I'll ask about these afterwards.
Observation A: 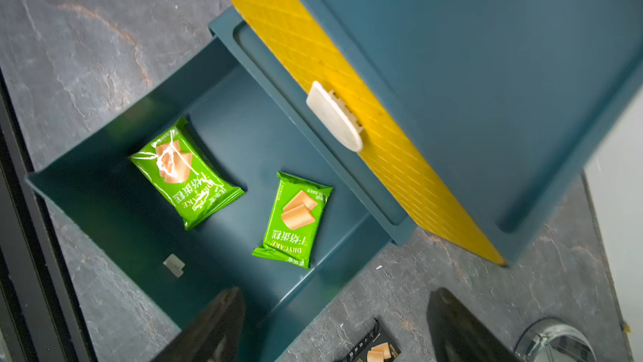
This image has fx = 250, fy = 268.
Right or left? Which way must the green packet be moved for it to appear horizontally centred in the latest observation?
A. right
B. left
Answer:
A
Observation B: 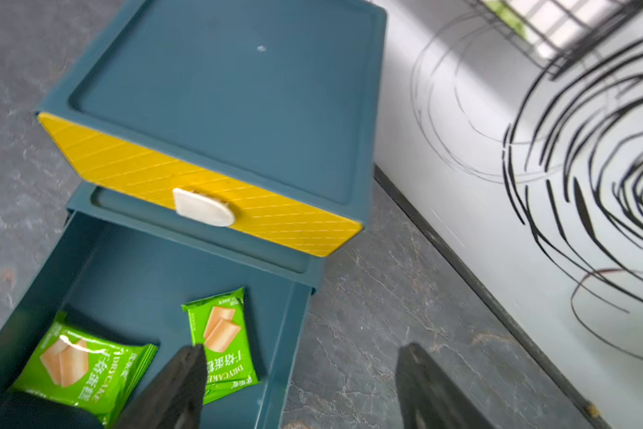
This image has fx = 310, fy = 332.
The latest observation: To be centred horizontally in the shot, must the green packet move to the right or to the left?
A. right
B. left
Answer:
A
